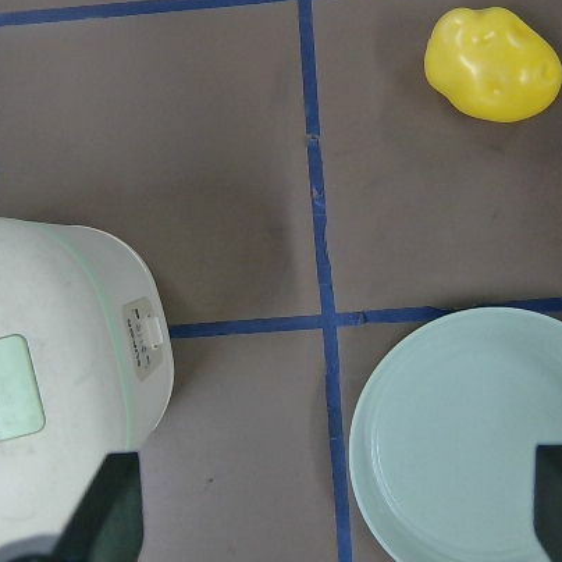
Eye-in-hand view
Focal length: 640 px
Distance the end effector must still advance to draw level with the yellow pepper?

27.2 centimetres

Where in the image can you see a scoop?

can't see any scoop

